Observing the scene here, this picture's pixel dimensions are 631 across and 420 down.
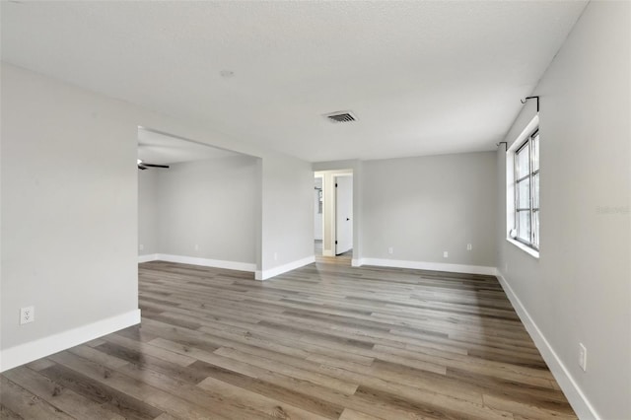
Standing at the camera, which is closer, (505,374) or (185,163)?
(505,374)

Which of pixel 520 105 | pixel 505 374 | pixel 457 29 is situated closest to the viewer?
pixel 457 29

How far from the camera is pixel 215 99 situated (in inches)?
115

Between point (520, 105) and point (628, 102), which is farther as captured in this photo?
point (520, 105)

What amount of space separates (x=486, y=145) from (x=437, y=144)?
883mm

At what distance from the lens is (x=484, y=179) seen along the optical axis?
552cm

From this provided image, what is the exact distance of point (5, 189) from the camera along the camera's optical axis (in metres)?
2.22

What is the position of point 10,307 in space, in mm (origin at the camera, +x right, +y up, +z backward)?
(-2356, -750, -2246)

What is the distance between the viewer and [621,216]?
128 cm

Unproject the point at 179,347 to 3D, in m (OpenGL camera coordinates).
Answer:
(-1.22, -1.23, -2.61)

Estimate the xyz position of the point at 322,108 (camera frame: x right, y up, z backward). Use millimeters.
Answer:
(81, 1107, -3188)

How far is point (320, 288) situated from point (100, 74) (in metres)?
3.72

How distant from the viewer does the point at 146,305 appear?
379 centimetres

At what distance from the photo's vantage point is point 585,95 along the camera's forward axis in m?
1.64

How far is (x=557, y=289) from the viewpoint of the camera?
2055mm

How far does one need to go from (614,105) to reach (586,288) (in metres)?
0.96

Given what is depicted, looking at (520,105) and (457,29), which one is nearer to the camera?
(457,29)

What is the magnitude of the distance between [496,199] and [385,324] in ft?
12.3

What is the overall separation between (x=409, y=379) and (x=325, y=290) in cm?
244

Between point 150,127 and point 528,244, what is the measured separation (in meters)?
4.47

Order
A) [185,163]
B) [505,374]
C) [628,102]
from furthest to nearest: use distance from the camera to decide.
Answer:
[185,163] → [505,374] → [628,102]

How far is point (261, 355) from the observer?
8.09 ft

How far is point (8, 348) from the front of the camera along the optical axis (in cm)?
224
